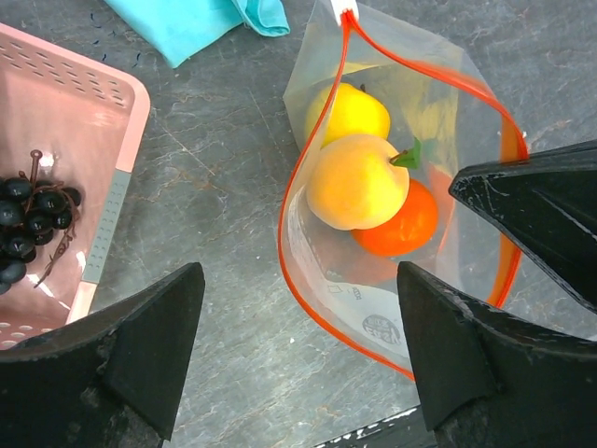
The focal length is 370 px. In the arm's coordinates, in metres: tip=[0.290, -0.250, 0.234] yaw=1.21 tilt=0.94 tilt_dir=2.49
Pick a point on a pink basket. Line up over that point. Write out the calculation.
Pink basket: pixel (71, 107)
Spot straight below the gripper: (218, 246)
Error right in the picture ≈ -0.124 m
Error up in the picture ≈ 0.121 m
Picture right, in the arm's axes = (cos(yaw), sin(yaw)) = (cos(1.21), sin(1.21)) = (0.353, 0.936)
Picture up, in the arm's axes = (-sin(yaw), cos(yaw)) = (-0.936, 0.353)
Move = error right × picture right + error up × picture up = -0.124 × (0.353, 0.936) + 0.121 × (-0.936, 0.353) = (-0.157, -0.073) m
Goal = tip + move = (0.290, -0.250) + (-0.157, -0.073) = (0.133, -0.323) m
Distance to move = √((-0.157)² + (-0.073)²) = 0.173 m
Lined up to begin with (within 0.02 m)? 0.173 ≥ 0.02, so no
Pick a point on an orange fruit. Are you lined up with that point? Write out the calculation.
Orange fruit: pixel (401, 235)
Spot straight below the gripper: (218, 246)
Error right in the picture ≈ 0.158 m
Error up in the picture ≈ 0.008 m
Picture right, in the arm's axes = (cos(yaw), sin(yaw)) = (cos(1.21), sin(1.21)) = (0.353, 0.936)
Picture up, in the arm's axes = (-sin(yaw), cos(yaw)) = (-0.936, 0.353)
Move = error right × picture right + error up × picture up = 0.158 × (0.353, 0.936) + 0.008 × (-0.936, 0.353) = (0.048, 0.151) m
Goal = tip + move = (0.290, -0.250) + (0.048, 0.151) = (0.338, -0.099) m
Distance to move = √(0.048² + 0.151²) = 0.158 m
Lined up (within 0.02 m)? 0.158 ≥ 0.02, so no
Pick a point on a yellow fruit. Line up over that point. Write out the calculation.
Yellow fruit: pixel (355, 190)
Spot straight below the gripper: (218, 246)
Error right in the picture ≈ 0.081 m
Error up in the picture ≈ 0.043 m
Picture right, in the arm's axes = (cos(yaw), sin(yaw)) = (cos(1.21), sin(1.21)) = (0.353, 0.936)
Picture up, in the arm's axes = (-sin(yaw), cos(yaw)) = (-0.936, 0.353)
Move = error right × picture right + error up × picture up = 0.081 × (0.353, 0.936) + 0.043 × (-0.936, 0.353) = (-0.012, 0.091) m
Goal = tip + move = (0.290, -0.250) + (-0.012, 0.091) = (0.278, -0.159) m
Distance to move = √((-0.012)² + 0.091²) = 0.092 m
Lined up to begin with (within 0.02 m)? 0.092 ≥ 0.02, so no
